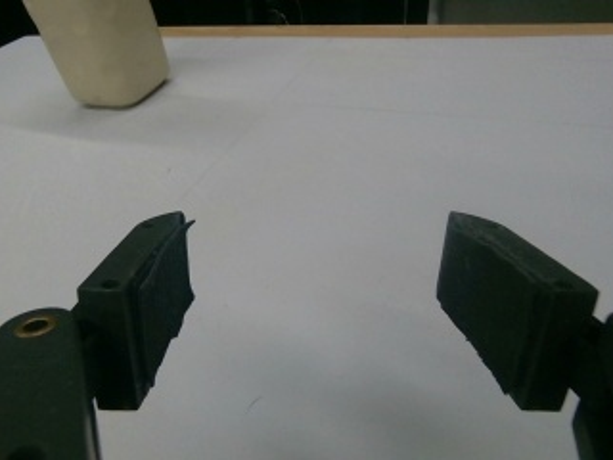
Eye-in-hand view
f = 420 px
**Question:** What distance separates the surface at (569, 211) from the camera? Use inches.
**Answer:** 8.5 inches.

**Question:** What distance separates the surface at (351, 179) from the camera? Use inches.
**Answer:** 10.1 inches.

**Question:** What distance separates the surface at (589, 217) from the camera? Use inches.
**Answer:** 8.4 inches.

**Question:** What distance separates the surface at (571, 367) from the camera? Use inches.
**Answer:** 2.9 inches.

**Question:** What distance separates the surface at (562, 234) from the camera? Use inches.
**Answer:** 8.1 inches.

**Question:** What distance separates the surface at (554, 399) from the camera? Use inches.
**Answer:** 3.0 inches.

